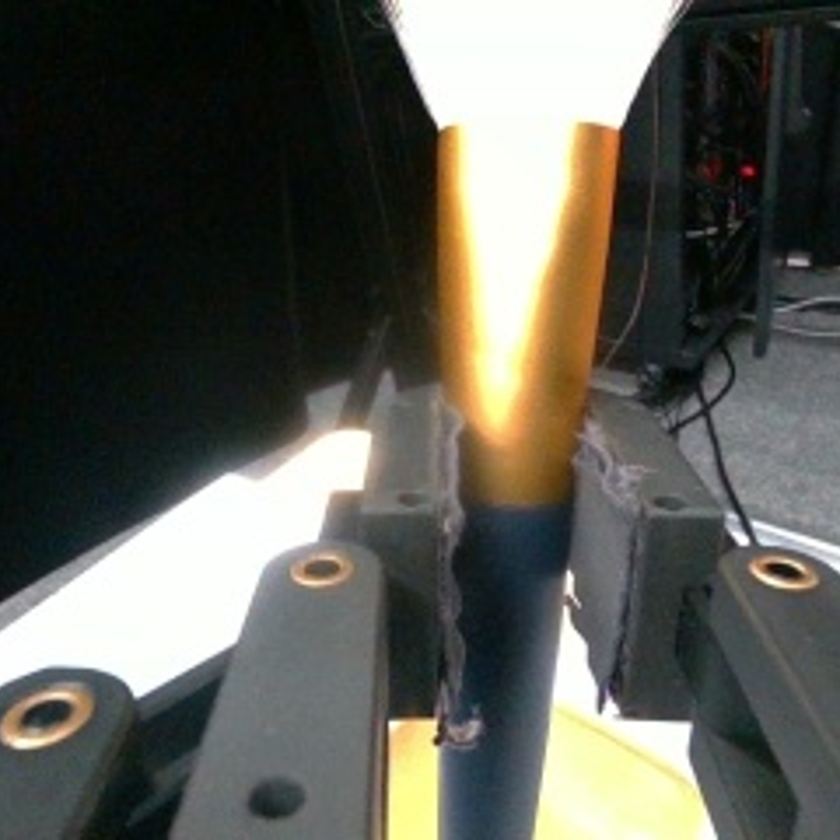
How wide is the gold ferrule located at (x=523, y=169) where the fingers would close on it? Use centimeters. 1.8
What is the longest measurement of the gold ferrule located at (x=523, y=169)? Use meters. 0.044
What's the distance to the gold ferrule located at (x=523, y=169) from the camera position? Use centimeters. 8.3
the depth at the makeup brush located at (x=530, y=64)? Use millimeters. 79
